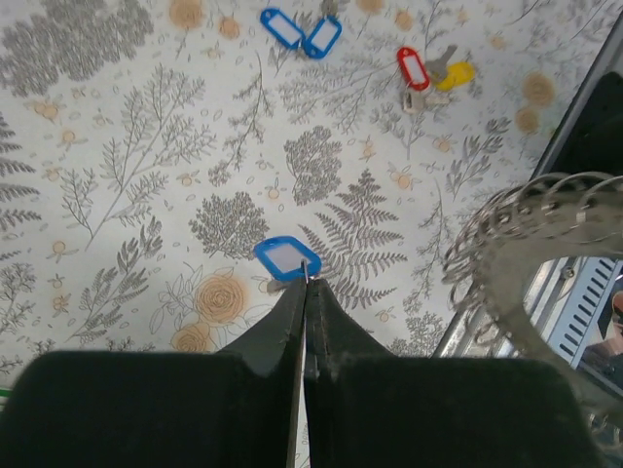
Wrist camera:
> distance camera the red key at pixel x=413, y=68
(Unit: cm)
36.5
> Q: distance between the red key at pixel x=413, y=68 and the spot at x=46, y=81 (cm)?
32.0
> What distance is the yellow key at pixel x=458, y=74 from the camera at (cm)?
37.7
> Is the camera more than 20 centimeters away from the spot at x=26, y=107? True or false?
True.
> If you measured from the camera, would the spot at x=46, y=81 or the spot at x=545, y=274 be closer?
spot at x=46, y=81
